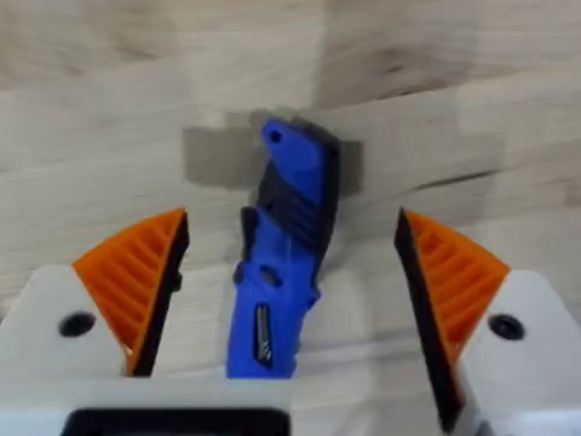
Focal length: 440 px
From the camera's point of view, is the screwdriver located at x=280, y=302 more than 40 cm away?

no

From the camera's point of view, is the surface at x=218, y=172 more than 50 cm away?

no

From the camera's point of view, is the surface at x=197, y=321 more than 46 cm away?

no

From the camera's point of view, is the surface at x=369, y=369 more than 27 cm away?

yes

From the camera's point of view, is the surface at x=233, y=44 more than 60 cm away?

no

